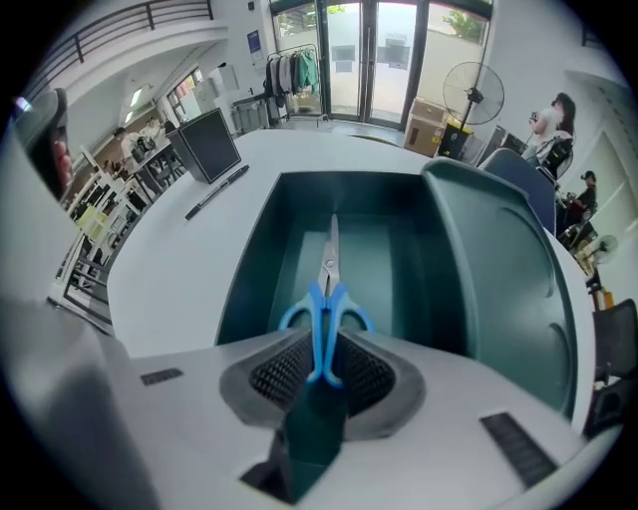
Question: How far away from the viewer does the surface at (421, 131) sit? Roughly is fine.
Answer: 1.6 m

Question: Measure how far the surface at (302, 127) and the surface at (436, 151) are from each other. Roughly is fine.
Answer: 2.4 m

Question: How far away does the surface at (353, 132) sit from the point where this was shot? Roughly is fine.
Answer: 2.2 m

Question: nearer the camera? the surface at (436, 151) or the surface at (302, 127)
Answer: the surface at (436, 151)

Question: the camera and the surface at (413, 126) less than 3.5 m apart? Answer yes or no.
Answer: yes

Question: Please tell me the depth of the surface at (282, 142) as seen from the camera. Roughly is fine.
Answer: 0.3 m

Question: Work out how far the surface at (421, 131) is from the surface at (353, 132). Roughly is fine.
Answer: 1.2 m

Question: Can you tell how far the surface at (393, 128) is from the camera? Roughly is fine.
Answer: 2.3 m

